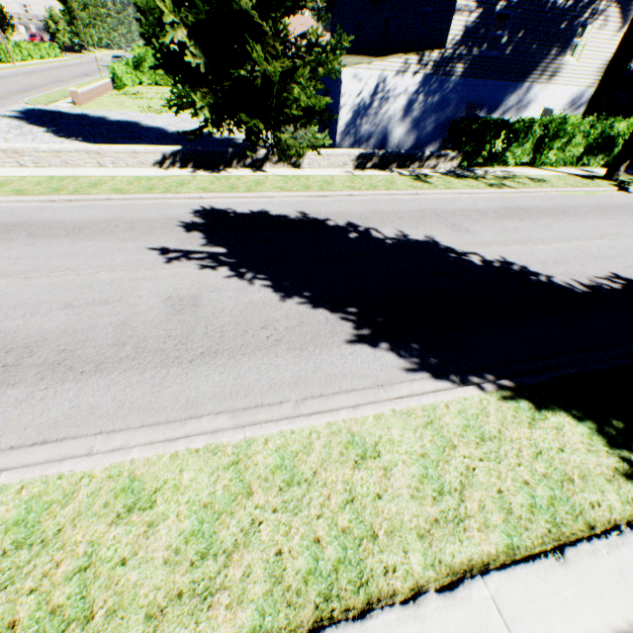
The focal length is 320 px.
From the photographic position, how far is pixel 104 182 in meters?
10.7

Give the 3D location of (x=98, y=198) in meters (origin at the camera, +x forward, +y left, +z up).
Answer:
(9.81, 6.76, 3.66)

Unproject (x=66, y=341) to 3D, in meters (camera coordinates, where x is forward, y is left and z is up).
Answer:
(5.29, 4.17, -0.42)

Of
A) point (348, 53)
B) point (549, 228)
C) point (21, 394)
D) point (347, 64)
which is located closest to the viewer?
point (21, 394)

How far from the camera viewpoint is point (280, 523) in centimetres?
339

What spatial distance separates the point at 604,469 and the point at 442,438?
6.80ft

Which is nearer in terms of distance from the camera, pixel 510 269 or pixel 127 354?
pixel 127 354

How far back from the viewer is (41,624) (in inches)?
106

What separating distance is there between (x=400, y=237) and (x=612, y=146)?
16.7 m

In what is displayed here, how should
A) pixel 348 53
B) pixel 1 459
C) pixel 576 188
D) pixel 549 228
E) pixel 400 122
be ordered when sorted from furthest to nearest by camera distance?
pixel 348 53 → pixel 400 122 → pixel 576 188 → pixel 549 228 → pixel 1 459

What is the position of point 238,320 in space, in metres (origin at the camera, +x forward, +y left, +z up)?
(5.98, 1.47, -0.08)

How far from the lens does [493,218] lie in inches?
433

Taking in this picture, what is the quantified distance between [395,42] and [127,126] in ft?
54.6

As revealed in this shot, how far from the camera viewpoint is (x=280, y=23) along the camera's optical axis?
11102 millimetres

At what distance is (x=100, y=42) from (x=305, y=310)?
106 meters

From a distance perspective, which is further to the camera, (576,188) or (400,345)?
(576,188)

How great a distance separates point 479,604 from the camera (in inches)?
118

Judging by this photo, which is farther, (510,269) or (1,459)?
(510,269)

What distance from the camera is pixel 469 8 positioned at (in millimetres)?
14352

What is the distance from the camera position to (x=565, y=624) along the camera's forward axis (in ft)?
9.63

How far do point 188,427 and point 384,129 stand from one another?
58.1 ft

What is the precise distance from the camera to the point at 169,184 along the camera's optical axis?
11016mm

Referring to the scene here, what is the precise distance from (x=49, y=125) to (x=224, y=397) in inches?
831
